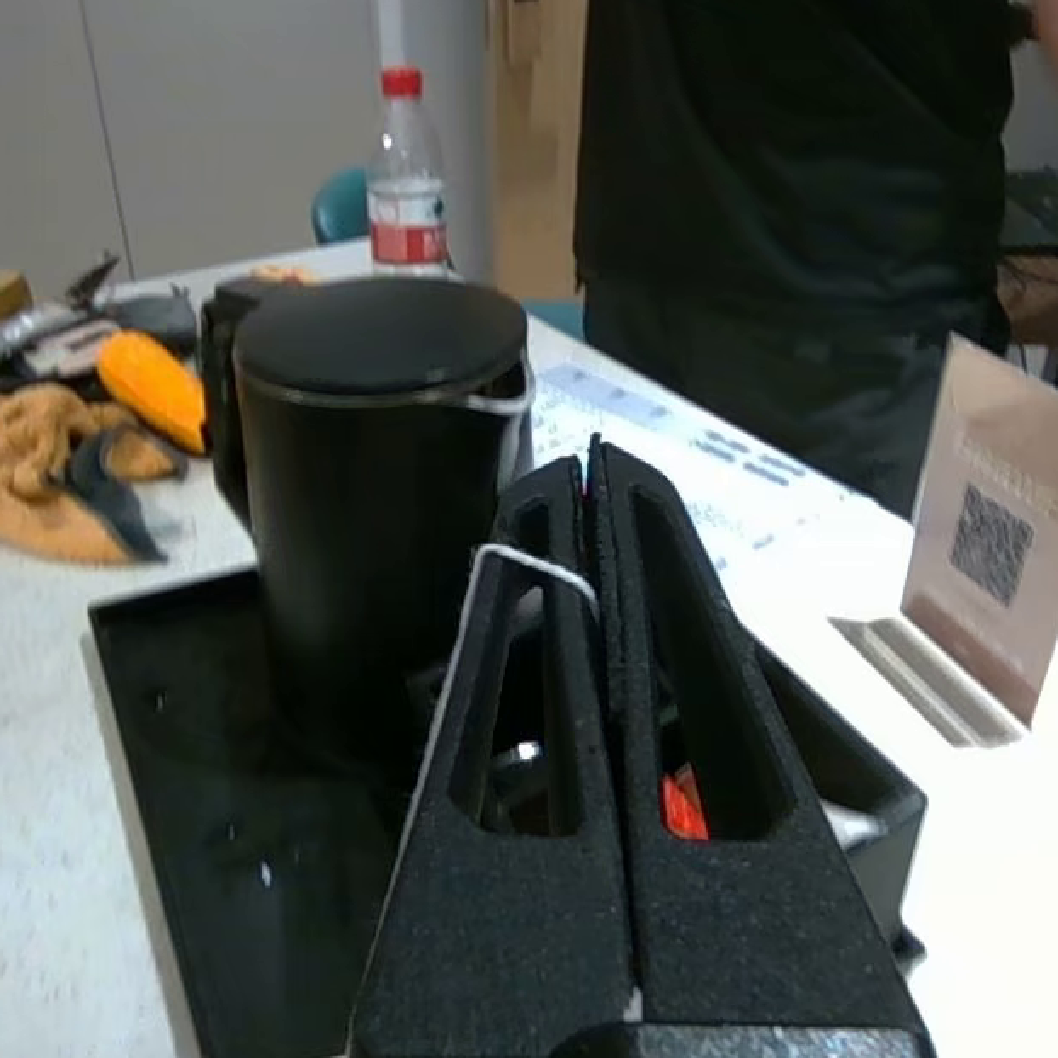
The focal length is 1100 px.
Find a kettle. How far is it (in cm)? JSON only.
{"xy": [376, 478], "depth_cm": 41.7}
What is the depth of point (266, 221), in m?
2.311
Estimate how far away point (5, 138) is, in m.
2.043
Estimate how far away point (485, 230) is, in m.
2.672
